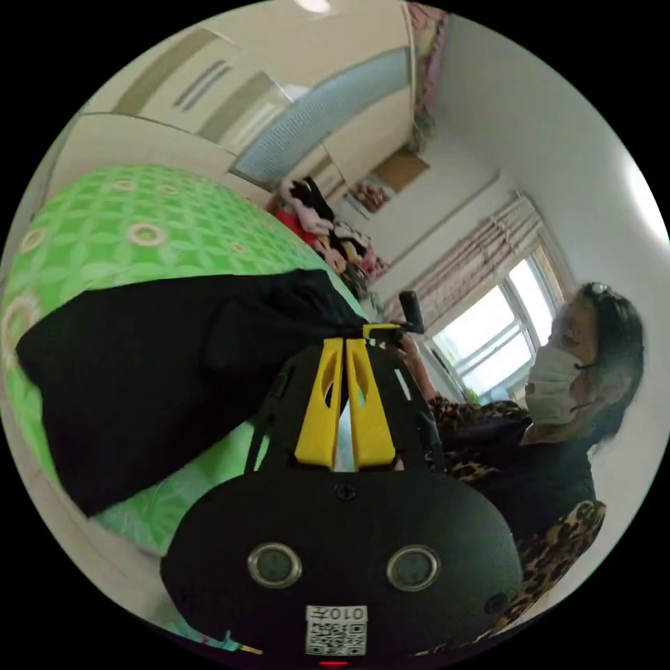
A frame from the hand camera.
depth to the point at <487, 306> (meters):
2.61
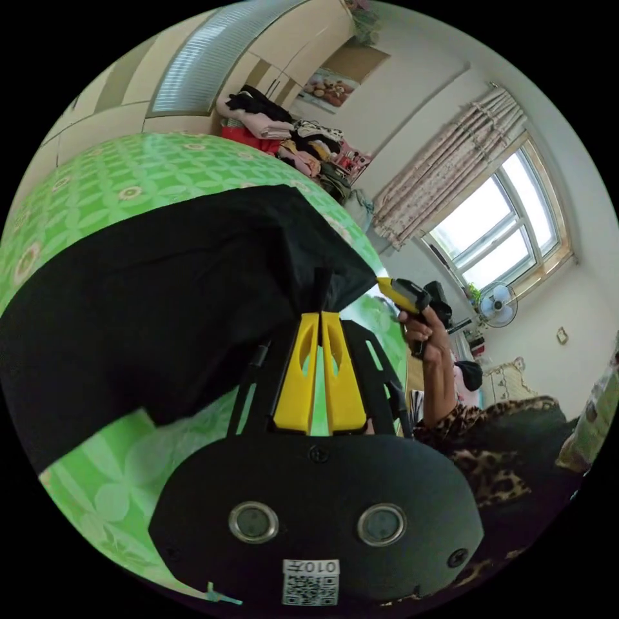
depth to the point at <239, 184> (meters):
0.38
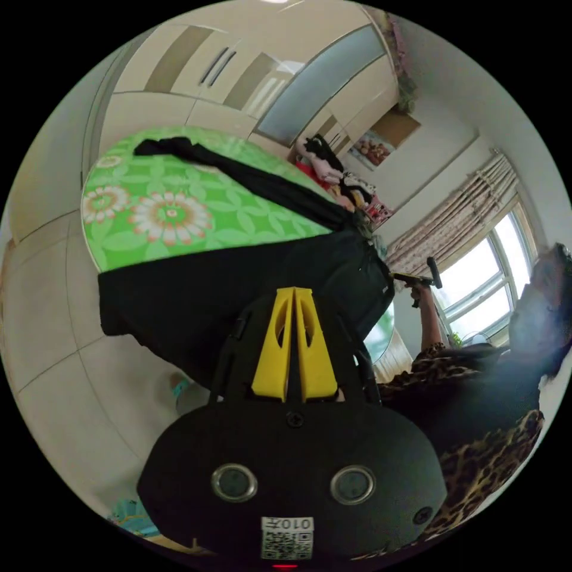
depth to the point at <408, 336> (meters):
2.41
